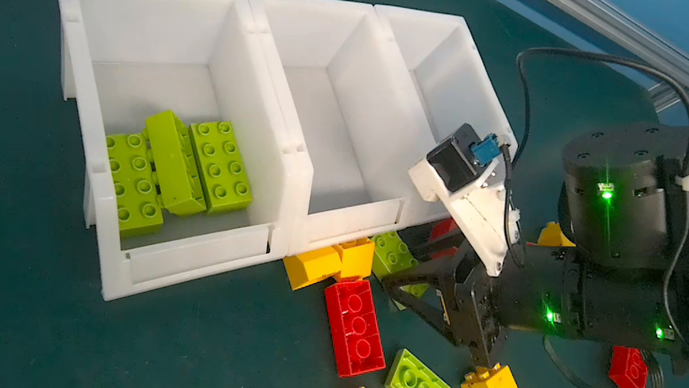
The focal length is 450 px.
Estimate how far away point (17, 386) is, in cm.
24.5
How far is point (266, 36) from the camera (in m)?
0.32
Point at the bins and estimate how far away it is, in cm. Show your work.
Location: (194, 258)
Endpoints: (82, 134), (273, 89)
Size in the image = sqrt((273 - 82)**2 + (134 - 89)**2) = 196 px
Physical size ~ 11.7 cm
Depth = focal length * physical size / size in the image = 450 * 11.7 / 196 = 26.9 cm
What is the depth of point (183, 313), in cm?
30.0
